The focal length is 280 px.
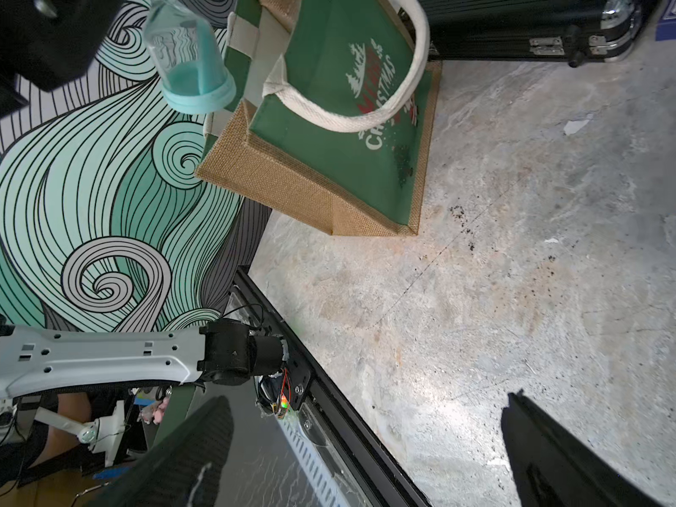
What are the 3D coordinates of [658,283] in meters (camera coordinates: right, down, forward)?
(0.257, 0.023, 0.208)

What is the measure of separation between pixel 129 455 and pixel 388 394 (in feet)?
3.00

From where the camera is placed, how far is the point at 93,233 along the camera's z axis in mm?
590

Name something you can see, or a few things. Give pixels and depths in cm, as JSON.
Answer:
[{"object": "canvas bag", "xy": [342, 145], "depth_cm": 30.0}]

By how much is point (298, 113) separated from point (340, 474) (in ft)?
1.35

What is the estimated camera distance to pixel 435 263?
35.6 cm

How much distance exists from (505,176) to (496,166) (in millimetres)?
18

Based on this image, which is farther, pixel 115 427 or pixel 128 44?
pixel 115 427

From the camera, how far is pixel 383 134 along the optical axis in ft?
1.12

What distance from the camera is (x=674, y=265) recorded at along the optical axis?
0.20 metres

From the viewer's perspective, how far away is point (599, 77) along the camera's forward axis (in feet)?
0.87

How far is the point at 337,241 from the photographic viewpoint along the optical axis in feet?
1.66

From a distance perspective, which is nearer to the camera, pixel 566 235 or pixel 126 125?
pixel 566 235

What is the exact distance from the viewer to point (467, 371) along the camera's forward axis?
30.1 centimetres

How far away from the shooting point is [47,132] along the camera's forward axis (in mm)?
510

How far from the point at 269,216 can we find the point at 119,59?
394mm

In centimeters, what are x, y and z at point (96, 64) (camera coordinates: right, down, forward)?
(-40.7, -30.0, 51.2)

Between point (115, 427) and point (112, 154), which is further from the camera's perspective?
point (115, 427)
